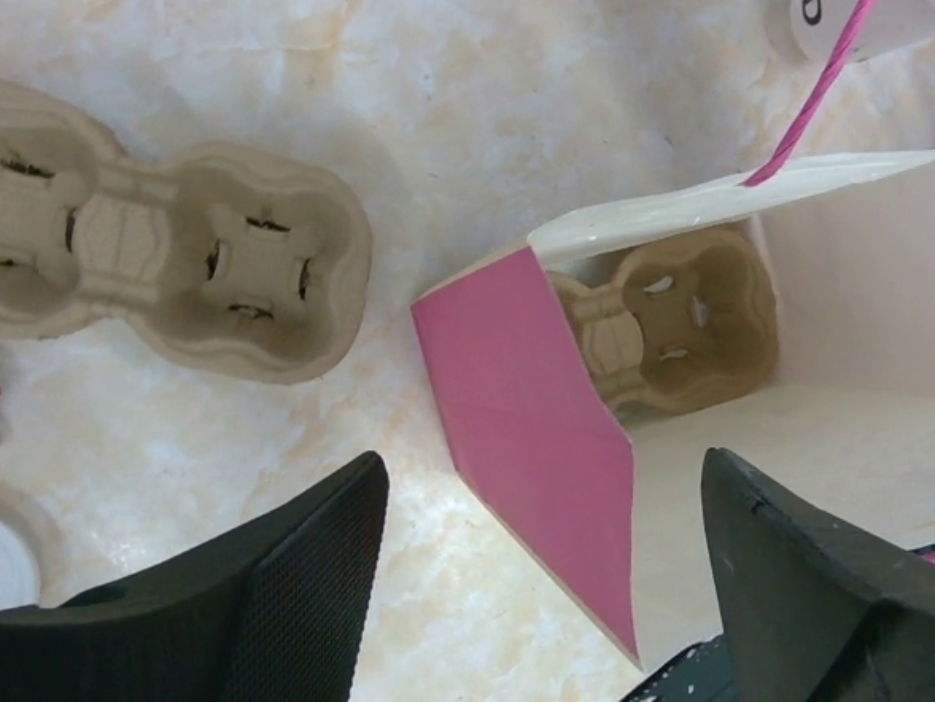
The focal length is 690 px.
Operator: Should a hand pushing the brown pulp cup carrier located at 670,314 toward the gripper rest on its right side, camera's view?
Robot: Yes
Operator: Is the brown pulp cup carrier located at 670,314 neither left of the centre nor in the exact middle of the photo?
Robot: Yes
